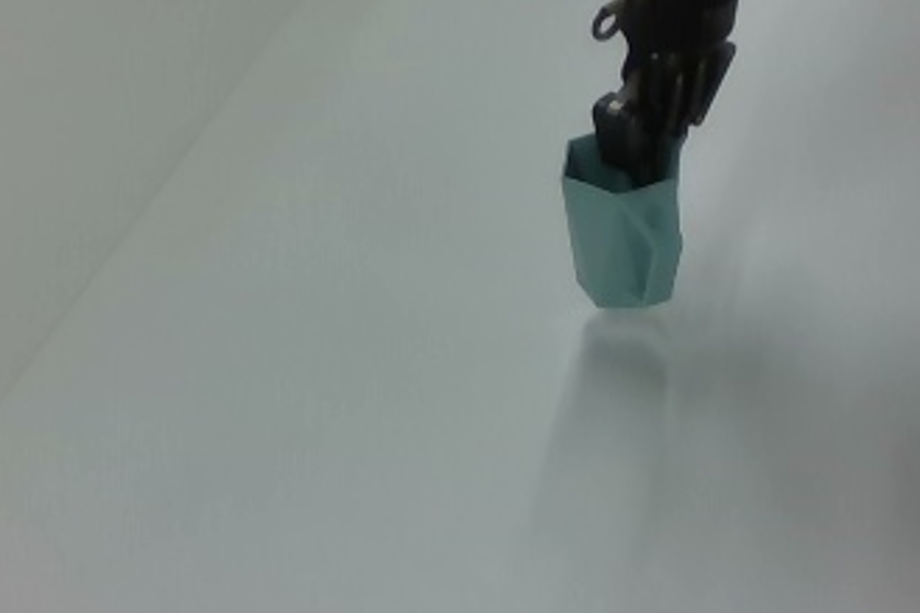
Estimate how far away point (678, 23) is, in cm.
104.9
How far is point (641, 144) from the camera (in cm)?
110.5
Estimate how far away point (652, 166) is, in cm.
114.3
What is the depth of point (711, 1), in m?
1.04
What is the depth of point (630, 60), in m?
1.08
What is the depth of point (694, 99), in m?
1.12
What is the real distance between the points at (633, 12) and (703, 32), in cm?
4.5
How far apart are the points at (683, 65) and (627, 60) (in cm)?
3.6
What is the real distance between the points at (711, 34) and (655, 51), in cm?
3.5
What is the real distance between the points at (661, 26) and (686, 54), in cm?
5.1
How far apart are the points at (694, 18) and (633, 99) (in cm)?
6.6
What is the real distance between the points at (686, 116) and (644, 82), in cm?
6.8
